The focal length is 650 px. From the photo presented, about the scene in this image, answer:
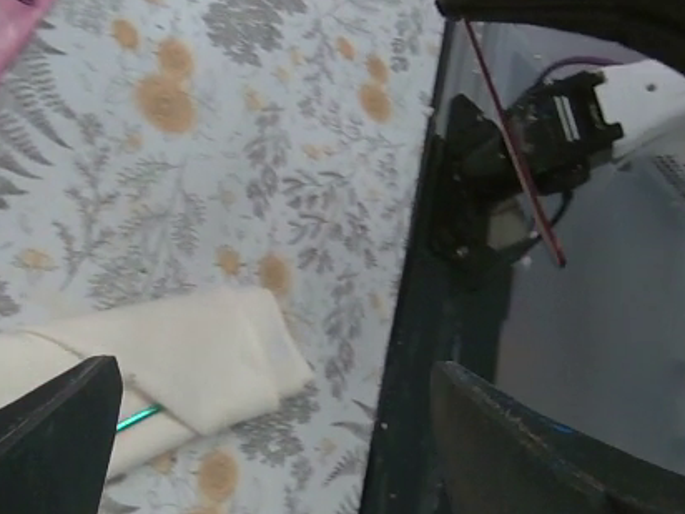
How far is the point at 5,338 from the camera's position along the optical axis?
308 mm

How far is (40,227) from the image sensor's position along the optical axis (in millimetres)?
364

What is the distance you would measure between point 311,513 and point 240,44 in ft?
1.17

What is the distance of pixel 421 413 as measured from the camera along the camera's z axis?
0.52 metres

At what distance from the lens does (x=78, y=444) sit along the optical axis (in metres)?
0.12

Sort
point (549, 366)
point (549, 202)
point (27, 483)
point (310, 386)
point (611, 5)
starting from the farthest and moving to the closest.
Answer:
1. point (549, 202)
2. point (549, 366)
3. point (310, 386)
4. point (611, 5)
5. point (27, 483)

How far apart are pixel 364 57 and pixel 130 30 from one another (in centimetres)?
24.0

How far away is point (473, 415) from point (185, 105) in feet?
1.30

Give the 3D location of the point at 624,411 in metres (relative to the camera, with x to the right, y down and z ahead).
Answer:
(0.308, 0.171, 0.738)

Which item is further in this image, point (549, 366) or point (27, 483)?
point (549, 366)

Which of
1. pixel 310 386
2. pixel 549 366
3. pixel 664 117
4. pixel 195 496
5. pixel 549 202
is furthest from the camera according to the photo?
pixel 549 202

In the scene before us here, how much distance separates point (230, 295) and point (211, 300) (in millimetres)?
13

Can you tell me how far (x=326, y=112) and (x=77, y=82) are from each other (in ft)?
0.71

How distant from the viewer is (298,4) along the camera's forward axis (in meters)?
0.58

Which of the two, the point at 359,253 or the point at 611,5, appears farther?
the point at 359,253

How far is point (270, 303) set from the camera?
0.42 m

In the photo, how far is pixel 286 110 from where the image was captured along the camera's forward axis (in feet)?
1.74

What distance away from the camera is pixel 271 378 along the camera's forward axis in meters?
0.39

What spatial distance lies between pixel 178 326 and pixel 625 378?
58.1 centimetres

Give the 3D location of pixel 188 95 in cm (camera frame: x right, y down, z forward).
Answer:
(-11.1, -11.6, 46.7)

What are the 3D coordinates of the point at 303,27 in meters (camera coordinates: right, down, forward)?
(-0.035, -0.198, 0.577)

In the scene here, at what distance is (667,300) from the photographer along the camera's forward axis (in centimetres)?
89.6
